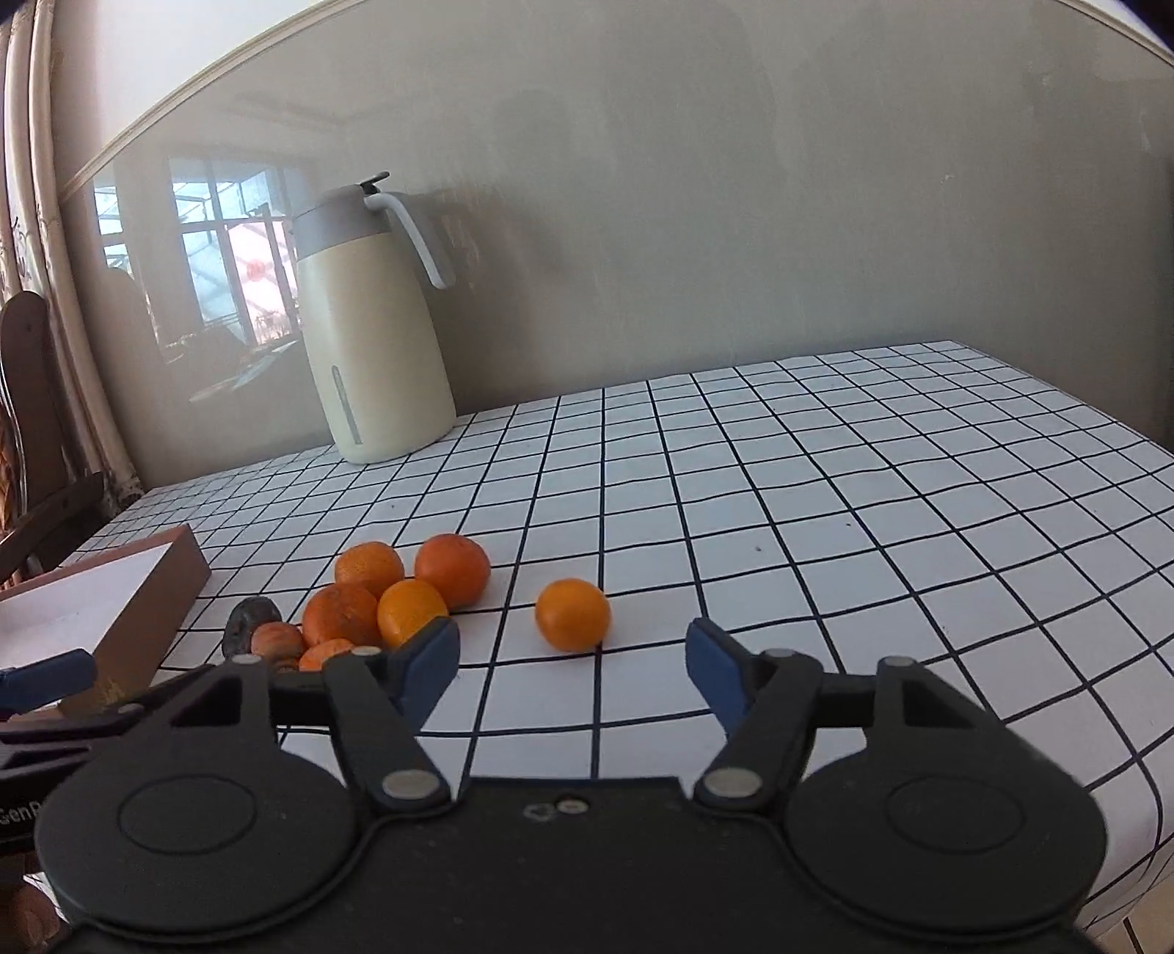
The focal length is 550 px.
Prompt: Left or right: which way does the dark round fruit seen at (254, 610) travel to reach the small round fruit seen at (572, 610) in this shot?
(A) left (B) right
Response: B

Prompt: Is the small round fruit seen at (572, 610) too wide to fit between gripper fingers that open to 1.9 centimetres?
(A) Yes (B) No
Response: A

